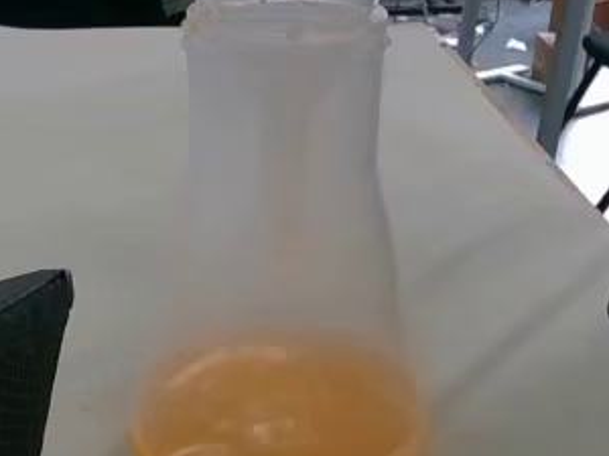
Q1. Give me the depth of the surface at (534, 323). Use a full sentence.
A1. Relative to the camera, the surface at (534, 323) sits at a depth of 31.3 centimetres.

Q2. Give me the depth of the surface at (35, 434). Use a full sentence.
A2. Relative to the camera, the surface at (35, 434) sits at a depth of 8.5 centimetres.

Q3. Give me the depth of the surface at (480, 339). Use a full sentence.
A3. Relative to the camera, the surface at (480, 339) sits at a depth of 29.9 centimetres.

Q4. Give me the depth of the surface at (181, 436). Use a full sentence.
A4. Relative to the camera, the surface at (181, 436) sits at a depth of 23.8 centimetres.

